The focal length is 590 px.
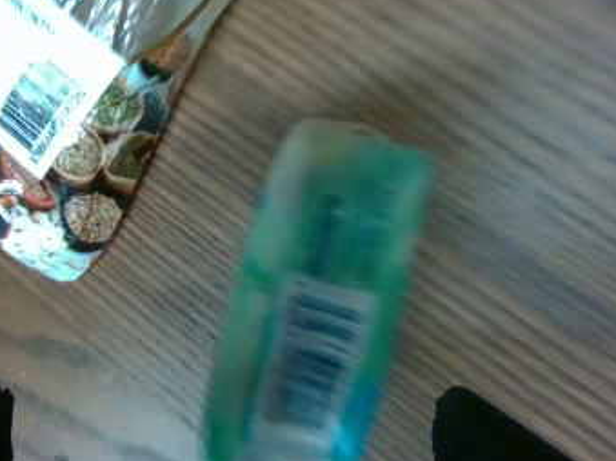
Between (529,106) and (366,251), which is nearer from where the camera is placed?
(366,251)

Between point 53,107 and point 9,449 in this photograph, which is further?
point 53,107

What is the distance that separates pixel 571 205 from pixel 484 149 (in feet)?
0.078

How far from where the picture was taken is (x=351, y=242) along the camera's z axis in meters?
0.109

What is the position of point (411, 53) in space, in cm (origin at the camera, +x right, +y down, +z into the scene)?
(2.6, -4.4, 14.9)

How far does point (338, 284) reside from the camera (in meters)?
0.108

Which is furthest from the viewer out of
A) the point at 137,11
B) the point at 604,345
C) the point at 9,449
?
the point at 604,345

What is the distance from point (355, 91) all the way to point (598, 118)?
5.7 centimetres

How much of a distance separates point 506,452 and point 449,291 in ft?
0.256

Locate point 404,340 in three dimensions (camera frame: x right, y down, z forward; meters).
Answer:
(0.024, 0.028, 0.155)

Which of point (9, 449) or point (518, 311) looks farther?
point (518, 311)

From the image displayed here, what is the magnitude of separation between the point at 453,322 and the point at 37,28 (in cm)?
12.2

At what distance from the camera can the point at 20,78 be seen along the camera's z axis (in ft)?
0.420

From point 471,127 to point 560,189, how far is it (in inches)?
0.99

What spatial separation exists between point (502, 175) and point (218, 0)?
0.267 ft

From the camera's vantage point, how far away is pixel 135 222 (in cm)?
16.4

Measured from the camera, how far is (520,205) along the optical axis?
148mm

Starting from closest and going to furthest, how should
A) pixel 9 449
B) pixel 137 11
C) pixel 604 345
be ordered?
pixel 9 449
pixel 137 11
pixel 604 345

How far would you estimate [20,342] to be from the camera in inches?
6.80

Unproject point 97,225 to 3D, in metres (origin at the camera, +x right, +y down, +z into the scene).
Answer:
(-0.057, -0.001, 0.154)

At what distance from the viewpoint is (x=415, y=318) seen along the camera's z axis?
0.506ft

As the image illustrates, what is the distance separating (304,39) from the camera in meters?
0.152

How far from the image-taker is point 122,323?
16.7 centimetres
